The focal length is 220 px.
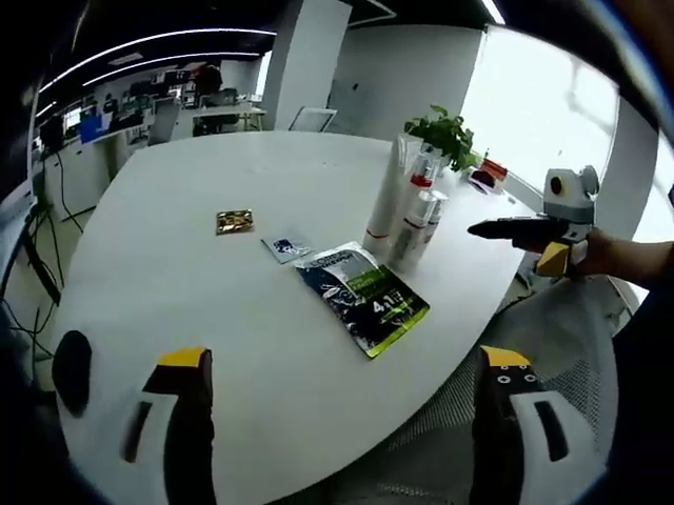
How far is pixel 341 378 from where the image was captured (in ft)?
0.624

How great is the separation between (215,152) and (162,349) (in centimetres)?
69.0

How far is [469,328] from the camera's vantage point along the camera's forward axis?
26.6 cm

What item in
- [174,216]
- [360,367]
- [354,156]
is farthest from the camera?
[354,156]

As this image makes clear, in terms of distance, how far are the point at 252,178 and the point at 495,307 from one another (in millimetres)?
587

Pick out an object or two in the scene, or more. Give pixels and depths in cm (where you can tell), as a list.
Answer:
- red band (420, 182)
- tall white tube (383, 199): 30.0 cm
- small blue sachet (285, 248): 31.9 cm
- white table (159, 284): 21.2 cm
- potted plant (447, 132): 84.8 cm
- mesh chair seat (528, 347)

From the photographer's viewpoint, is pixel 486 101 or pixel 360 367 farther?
pixel 486 101

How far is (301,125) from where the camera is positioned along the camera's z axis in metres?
1.196

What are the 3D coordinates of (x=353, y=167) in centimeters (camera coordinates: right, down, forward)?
(3.7, -27.5, 69.6)

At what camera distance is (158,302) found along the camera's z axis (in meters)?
0.194

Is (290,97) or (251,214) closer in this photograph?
(251,214)

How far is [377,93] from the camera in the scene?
101.74 inches

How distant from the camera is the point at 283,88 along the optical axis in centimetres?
215.7

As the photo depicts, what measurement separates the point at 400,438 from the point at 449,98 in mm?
2948

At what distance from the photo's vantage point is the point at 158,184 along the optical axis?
0.395m

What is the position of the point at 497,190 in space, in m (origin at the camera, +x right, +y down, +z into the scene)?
(1.069, -0.416, 1.214)

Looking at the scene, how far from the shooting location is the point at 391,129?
266.7 centimetres

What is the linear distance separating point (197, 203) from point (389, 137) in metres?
2.948
